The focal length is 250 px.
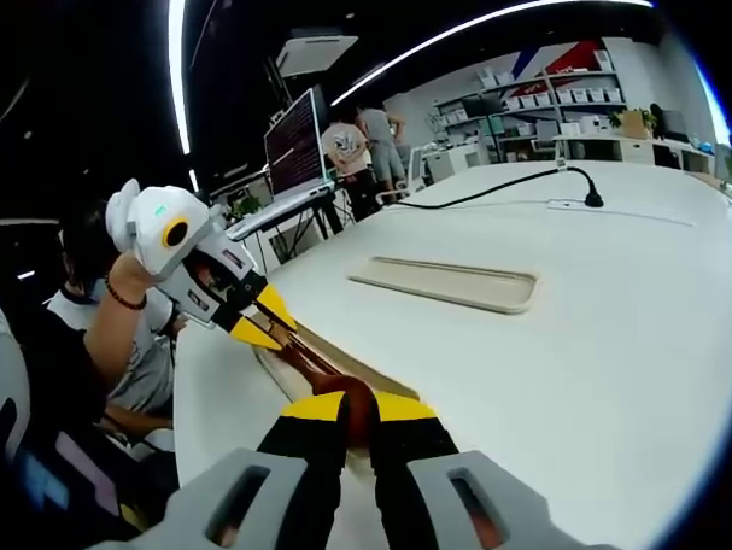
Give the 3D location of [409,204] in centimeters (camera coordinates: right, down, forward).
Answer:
(10.4, -16.8, 58.2)

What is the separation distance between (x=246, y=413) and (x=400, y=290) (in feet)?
0.634

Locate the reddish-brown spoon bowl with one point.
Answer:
(353, 411)

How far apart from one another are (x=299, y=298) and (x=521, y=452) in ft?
1.024

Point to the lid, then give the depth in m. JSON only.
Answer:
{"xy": [450, 282], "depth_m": 0.245}

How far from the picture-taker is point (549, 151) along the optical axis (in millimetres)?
3058

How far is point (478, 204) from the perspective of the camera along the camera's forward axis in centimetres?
45.0

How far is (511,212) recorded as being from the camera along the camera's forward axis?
0.353 meters

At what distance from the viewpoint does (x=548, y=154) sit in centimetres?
311.5

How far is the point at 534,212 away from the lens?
32.2cm

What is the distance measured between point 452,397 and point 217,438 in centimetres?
18.1

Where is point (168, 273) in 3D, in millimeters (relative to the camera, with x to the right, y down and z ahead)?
(-170, -2, 170)

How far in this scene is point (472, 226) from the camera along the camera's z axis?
361mm

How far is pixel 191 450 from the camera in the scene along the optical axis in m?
0.135

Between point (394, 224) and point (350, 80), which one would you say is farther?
point (350, 80)

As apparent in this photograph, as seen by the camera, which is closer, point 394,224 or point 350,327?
point 350,327

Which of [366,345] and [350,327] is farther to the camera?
[350,327]

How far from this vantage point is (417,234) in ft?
1.334

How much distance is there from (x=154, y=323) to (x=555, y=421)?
861 mm
